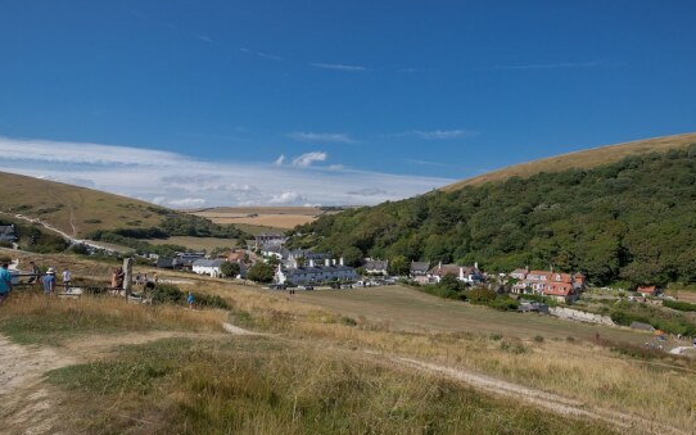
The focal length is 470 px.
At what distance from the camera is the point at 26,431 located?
16.6ft

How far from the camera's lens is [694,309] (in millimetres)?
64155

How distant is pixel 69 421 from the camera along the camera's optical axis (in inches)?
201

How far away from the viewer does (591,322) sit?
59229 millimetres

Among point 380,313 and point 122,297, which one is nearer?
point 122,297

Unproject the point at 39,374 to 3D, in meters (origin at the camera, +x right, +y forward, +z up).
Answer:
(-4.99, 7.62, -2.54)

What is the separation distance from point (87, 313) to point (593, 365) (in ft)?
59.7

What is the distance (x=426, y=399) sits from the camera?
6920 millimetres

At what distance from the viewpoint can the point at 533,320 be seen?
57.9 meters

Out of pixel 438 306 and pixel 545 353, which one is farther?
pixel 438 306

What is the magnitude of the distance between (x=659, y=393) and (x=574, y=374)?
102 inches

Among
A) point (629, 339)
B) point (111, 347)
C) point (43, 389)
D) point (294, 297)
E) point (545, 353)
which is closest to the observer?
point (43, 389)

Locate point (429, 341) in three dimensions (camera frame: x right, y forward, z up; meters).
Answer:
(4.09, 23.87, -6.28)

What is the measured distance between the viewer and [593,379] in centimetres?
1482

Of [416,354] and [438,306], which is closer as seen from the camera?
[416,354]

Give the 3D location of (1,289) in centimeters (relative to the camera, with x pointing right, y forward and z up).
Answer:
(-1066, 1447, -223)

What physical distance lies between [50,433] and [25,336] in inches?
288

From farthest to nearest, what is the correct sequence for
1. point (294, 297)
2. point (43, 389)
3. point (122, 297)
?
1. point (294, 297)
2. point (122, 297)
3. point (43, 389)

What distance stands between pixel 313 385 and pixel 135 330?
334 inches

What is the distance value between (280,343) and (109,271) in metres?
41.2

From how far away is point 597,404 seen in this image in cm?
1057

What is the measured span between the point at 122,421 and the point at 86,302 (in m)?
12.4

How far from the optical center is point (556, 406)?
31.6 ft
